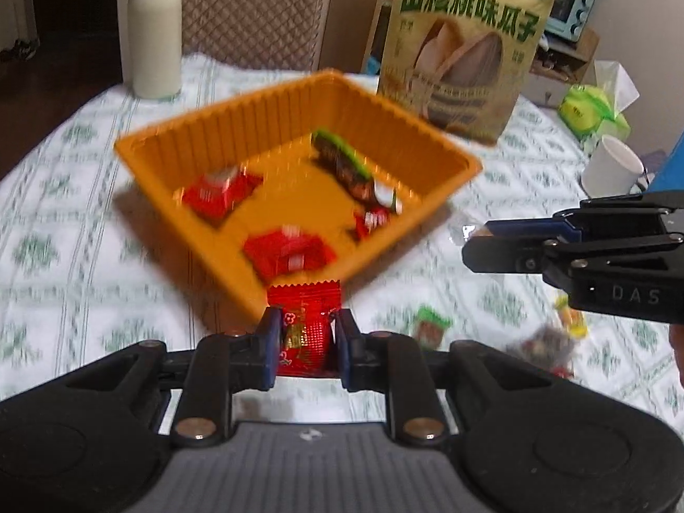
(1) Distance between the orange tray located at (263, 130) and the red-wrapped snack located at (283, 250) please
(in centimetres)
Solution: 16.2 cm
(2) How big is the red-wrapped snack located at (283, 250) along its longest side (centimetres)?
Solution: 5.9 cm
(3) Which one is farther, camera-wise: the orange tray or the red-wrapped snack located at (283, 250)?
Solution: the orange tray
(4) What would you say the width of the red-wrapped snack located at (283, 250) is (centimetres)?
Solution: 3.7 cm
